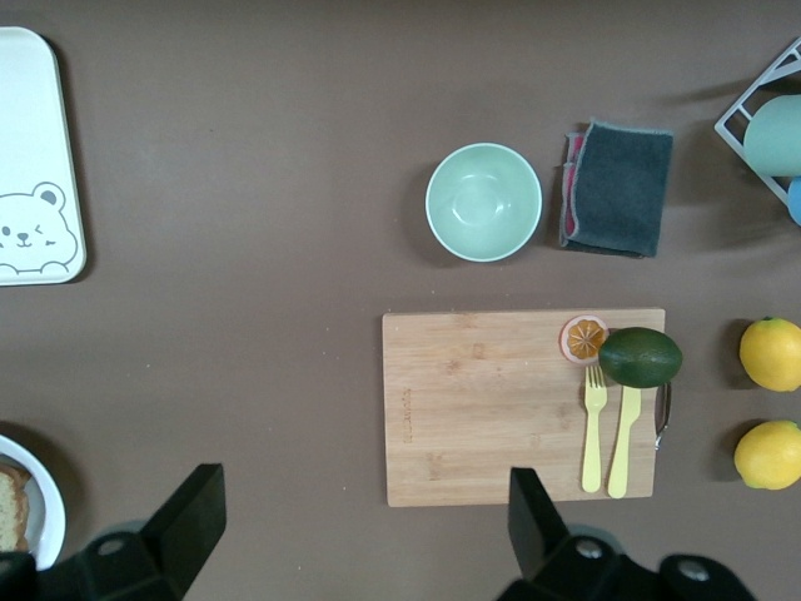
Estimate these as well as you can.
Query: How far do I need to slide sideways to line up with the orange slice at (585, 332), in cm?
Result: 22.2 cm right to line up with the orange slice at (585, 332).
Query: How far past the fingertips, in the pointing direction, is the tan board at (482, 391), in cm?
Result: About 39.3 cm along the axis.
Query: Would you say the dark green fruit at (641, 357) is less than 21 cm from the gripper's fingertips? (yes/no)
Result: No.
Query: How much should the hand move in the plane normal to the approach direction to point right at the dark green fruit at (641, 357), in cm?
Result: The alignment correction needed for the dark green fruit at (641, 357) in the end effector's frame is 26.3 cm right and 3.7 cm down.
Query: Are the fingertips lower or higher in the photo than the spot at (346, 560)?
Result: In the photo, the fingertips appear higher than the spot at (346, 560).
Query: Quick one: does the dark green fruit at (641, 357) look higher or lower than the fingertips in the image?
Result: The dark green fruit at (641, 357) is higher in the image.
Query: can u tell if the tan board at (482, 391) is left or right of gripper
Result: Right for the tan board at (482, 391).
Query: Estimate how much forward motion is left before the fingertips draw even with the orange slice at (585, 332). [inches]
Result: Around 15.3 in forward.
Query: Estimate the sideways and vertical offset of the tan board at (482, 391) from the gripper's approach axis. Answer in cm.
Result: The in-plane displacement from the gripper axis to the tan board at (482, 391) amounts to 10.6 cm right and 9.0 cm down.
